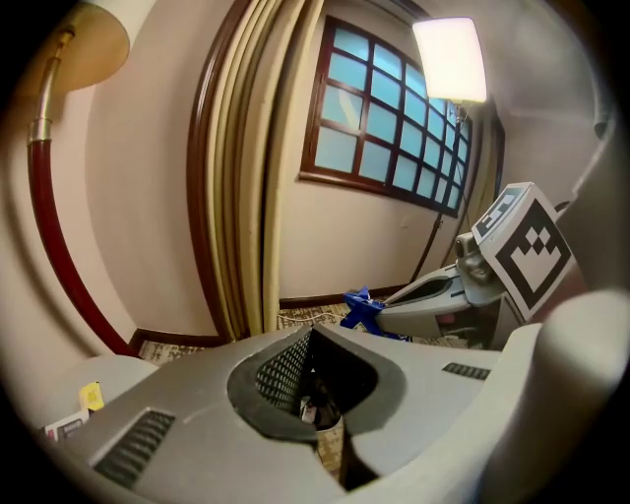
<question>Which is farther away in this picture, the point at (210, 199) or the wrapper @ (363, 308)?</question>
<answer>point at (210, 199)</answer>
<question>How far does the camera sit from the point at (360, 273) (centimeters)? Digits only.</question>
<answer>115.0</answer>
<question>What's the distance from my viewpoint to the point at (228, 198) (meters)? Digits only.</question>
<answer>0.482</answer>
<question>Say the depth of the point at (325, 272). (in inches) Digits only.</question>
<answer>41.2</answer>
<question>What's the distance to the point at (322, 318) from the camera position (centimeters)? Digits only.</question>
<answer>105.4</answer>
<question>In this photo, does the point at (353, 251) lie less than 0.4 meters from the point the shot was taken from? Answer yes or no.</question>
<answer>no</answer>
